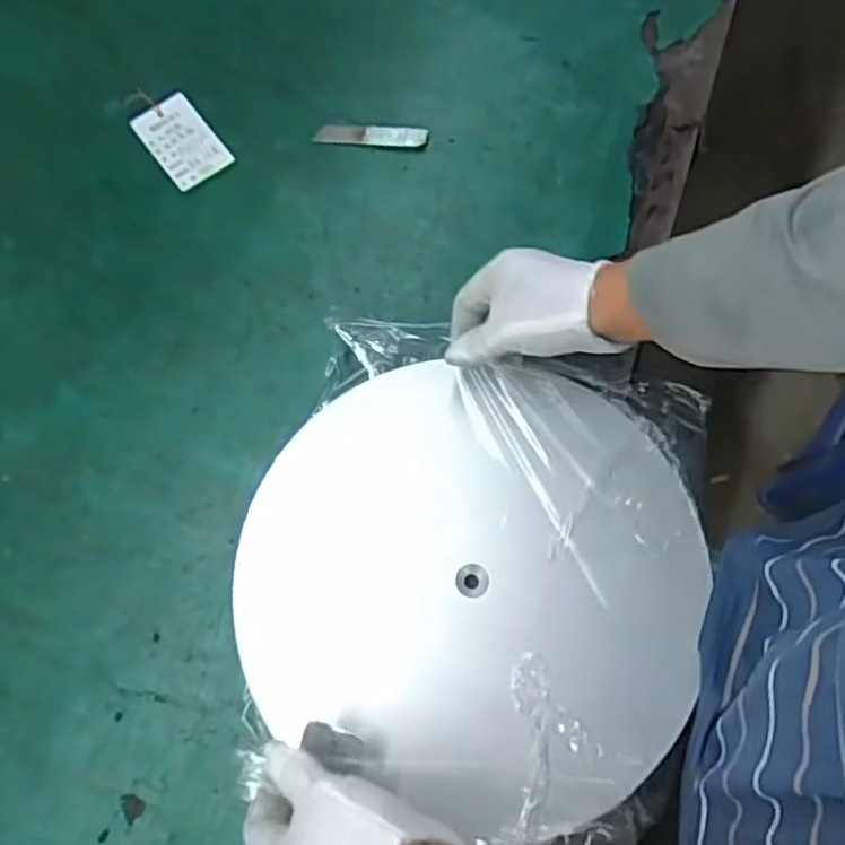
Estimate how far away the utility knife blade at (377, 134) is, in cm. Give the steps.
Endpoints: (315, 134), (428, 138)
Real span ≈ 9.9 cm
Span in pixels = √((428 − 315)² + (138 − 134)²) = 113 px
Focal length ≈ 750 px
Depth = focal length × real span / span in pixels = 750 × 9.9 / 113 = 65.7 cm
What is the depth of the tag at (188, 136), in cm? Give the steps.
Endpoints: (152, 104), (210, 178)
Real span ≈ 8.1 cm
Span in pixels = √((210 − 152)² + (178 − 104)²) = 94 px
Depth = focal length × real span / span in pixels = 750 × 8.1 / 94 = 64.6 cm
